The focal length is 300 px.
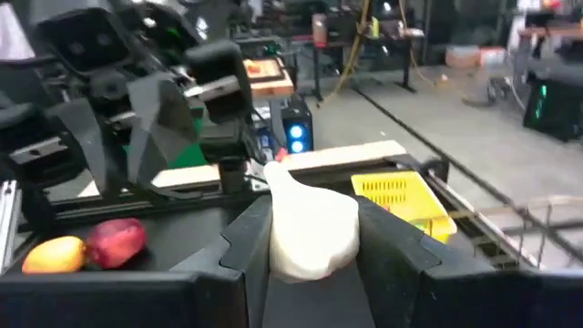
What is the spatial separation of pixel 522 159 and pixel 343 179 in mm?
2432

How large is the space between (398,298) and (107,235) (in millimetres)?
456

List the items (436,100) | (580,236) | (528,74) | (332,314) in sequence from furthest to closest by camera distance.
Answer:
1. (436,100)
2. (528,74)
3. (580,236)
4. (332,314)

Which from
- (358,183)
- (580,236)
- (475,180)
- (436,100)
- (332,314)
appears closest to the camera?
(332,314)

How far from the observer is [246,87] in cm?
23.0

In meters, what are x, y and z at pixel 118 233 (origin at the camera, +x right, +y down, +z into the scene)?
(-0.246, 0.102, 0.424)

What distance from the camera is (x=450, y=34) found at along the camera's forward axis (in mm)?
4417

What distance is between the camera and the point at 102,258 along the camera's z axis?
0.41m

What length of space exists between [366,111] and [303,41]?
1427 millimetres

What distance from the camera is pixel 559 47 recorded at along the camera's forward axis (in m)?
2.88

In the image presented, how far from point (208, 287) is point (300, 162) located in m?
0.64

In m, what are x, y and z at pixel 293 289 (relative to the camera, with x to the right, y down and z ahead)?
(0.005, 0.162, 0.379)

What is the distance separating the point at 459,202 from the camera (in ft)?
1.61

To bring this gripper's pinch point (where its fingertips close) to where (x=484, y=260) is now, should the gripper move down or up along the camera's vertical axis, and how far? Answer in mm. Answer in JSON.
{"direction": "down", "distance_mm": 111}

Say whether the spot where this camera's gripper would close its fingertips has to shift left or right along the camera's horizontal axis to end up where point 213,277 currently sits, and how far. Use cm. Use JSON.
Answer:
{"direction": "left", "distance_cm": 2.2}

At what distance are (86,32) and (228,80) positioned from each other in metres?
0.10

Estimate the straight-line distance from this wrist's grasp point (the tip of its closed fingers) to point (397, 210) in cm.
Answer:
43.9

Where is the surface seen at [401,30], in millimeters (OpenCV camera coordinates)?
(1479, -1758, 3906)

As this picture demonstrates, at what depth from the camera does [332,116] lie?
360.7 cm

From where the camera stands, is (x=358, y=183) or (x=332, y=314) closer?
(x=332, y=314)

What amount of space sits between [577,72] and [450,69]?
2.37m

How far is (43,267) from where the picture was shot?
0.39m

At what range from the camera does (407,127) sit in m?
3.11

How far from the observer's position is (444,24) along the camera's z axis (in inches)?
171.40

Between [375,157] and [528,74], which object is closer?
[375,157]

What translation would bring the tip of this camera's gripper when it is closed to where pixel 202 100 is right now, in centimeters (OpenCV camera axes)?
(-7.8, -6.7, 12.0)
